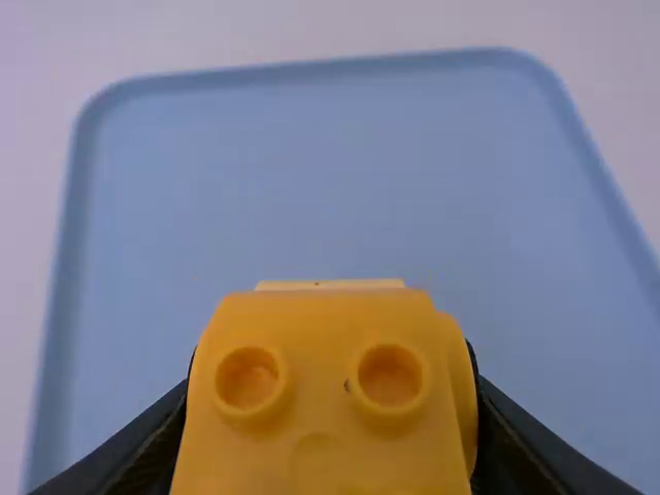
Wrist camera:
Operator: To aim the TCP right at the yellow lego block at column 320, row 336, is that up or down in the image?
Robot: up
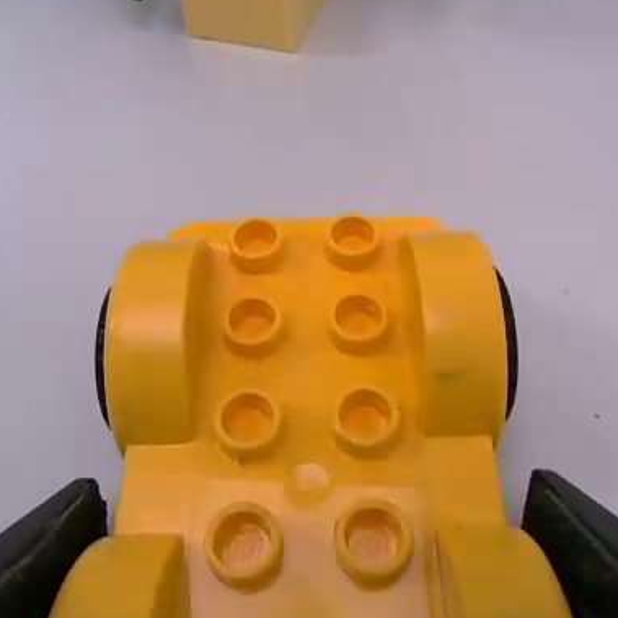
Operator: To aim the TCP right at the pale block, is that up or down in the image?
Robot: up
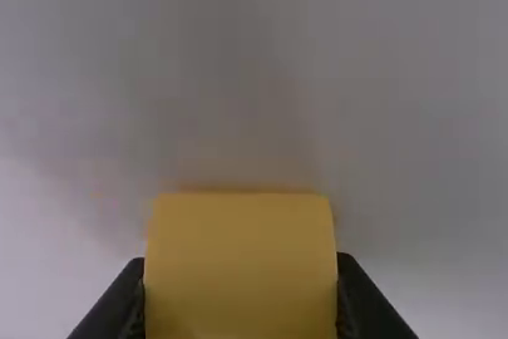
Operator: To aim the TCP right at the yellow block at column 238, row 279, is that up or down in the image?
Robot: up
